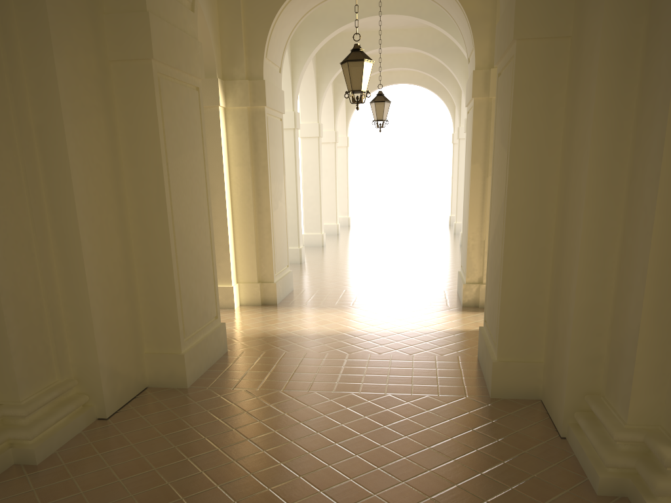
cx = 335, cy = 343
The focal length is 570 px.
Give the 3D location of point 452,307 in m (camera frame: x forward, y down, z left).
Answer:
(10.54, -0.65, -2.15)

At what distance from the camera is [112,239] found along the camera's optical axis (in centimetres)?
602

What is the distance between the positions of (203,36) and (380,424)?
738 centimetres

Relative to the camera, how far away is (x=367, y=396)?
21.1 feet

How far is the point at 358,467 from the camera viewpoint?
4.90 m

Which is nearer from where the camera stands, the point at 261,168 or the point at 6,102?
the point at 6,102

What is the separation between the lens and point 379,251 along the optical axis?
18.1 metres

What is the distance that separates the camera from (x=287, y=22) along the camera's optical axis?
34.0 ft

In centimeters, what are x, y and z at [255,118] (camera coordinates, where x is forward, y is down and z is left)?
(1021, -400, 143)

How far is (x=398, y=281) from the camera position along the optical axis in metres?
13.2

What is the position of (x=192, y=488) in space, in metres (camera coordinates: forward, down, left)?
(4.62, 1.18, 1.15)

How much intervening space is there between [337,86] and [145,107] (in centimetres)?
1758

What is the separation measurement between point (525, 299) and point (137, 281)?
4301 millimetres

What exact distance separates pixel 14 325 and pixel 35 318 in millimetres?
290

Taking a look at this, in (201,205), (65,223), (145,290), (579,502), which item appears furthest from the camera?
(201,205)

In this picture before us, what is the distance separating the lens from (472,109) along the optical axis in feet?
33.6

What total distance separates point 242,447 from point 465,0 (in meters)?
8.13

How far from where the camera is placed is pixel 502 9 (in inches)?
248

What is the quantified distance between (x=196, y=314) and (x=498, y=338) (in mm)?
3646

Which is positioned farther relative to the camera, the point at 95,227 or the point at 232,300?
the point at 232,300

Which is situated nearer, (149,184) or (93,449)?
(93,449)

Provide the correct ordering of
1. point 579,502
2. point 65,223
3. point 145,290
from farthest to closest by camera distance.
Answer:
point 145,290, point 65,223, point 579,502

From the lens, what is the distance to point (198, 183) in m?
7.15
